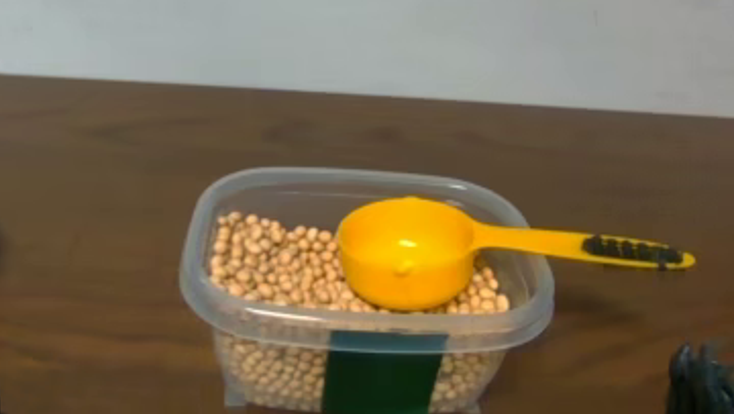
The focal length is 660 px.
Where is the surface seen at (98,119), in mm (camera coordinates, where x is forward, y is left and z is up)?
(525, 220, 72)

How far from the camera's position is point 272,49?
593 mm

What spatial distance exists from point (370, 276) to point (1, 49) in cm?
45.1

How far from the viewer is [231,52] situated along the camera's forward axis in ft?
1.932

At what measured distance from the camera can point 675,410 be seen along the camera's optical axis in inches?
3.61

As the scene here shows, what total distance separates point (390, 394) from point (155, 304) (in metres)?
0.144

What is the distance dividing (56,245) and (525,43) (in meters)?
0.445

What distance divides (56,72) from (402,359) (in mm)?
465

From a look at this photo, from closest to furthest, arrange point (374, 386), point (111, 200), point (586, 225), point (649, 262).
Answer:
1. point (374, 386)
2. point (649, 262)
3. point (111, 200)
4. point (586, 225)

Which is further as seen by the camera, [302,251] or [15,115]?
[15,115]

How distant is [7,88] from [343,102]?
0.979ft

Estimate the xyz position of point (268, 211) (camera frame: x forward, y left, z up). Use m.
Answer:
(0.334, 0.051, -0.002)

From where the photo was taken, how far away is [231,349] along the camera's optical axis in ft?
0.895

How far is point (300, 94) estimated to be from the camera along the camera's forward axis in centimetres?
60.6

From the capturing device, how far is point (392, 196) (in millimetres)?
346

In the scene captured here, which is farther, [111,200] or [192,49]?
[192,49]

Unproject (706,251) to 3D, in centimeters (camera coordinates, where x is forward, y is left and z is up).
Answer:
(46.1, -22.7, -3.0)

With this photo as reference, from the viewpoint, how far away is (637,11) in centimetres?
62.0

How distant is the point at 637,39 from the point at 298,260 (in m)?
0.461

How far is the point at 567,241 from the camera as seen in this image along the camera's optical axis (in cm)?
30.4

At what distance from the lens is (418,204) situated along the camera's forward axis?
318mm

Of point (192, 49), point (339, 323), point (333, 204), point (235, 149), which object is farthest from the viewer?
point (192, 49)
